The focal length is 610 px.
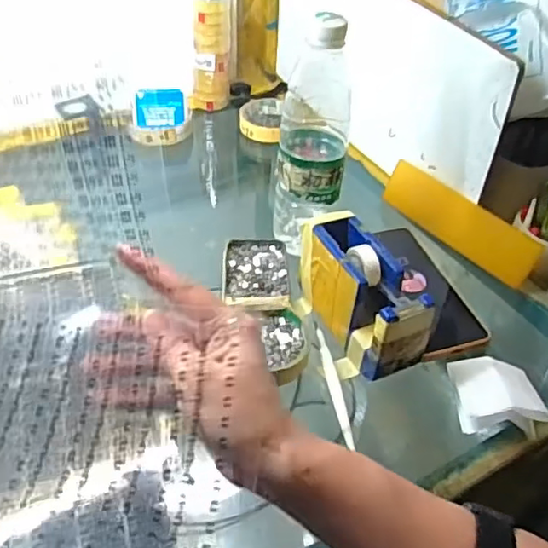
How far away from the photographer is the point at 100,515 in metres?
0.395

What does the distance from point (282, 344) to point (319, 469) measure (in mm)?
212

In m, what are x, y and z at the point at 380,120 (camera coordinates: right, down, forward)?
(0.127, -0.182, 0.724)

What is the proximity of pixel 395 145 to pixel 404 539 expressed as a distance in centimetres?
50.5

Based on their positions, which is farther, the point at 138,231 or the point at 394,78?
the point at 394,78

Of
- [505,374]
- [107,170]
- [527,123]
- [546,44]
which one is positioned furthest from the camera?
[527,123]

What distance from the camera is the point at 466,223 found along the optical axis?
0.635m

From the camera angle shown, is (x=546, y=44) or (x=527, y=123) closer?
(x=546, y=44)

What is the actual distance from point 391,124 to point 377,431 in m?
0.435

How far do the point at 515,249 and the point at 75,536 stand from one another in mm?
462

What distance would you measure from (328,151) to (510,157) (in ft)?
0.785

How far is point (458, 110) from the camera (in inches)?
23.70

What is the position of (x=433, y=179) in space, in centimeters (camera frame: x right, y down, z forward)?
(17.2, -10.2, 65.7)

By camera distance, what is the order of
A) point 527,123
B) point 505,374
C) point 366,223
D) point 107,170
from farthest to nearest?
point 366,223 → point 527,123 → point 505,374 → point 107,170

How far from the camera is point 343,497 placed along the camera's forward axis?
309mm

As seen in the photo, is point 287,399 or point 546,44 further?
point 287,399

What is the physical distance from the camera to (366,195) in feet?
2.537

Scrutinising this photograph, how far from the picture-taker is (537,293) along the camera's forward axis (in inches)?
23.64

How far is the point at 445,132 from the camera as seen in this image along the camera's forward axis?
0.635 metres

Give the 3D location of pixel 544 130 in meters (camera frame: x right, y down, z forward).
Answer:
(0.292, -0.155, 0.657)

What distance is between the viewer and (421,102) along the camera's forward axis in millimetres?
650

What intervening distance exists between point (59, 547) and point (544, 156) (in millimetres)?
597

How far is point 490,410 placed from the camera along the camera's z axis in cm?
45.6
